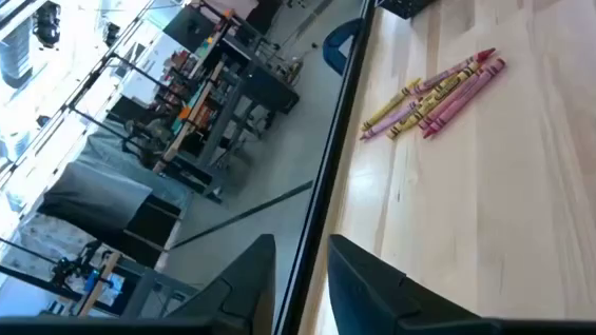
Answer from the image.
sideways alignment to the yellow crayon at [441, 91]	0.163 m right
the pink crayon at [403, 112] offset from gripper (L/R)	0.140 m right
wrist frame vert delta from the tool axis to the yellow crayon at [441, 91]	0.034 m up
gripper approach distance the yellow crayon at [441, 91]	0.271 m
